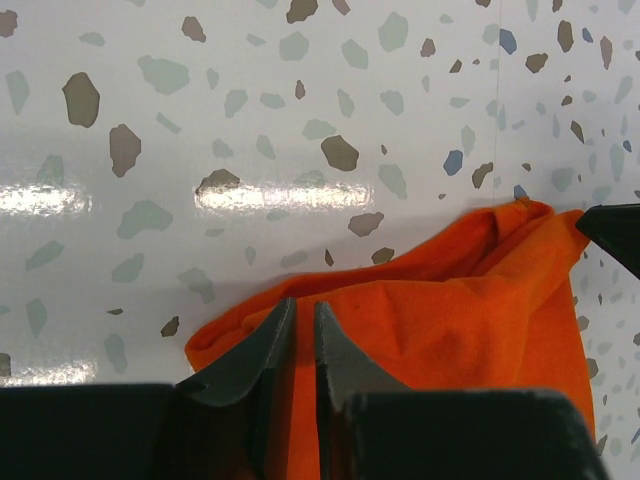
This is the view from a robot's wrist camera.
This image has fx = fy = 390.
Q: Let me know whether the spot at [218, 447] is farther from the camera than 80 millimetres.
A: No.
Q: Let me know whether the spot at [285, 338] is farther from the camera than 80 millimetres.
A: Yes.
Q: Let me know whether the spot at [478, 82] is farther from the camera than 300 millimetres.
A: No.
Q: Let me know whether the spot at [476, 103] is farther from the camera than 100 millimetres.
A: Yes.
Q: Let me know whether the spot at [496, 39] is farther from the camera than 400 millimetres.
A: No.
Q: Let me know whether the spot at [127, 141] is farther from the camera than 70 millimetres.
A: Yes.
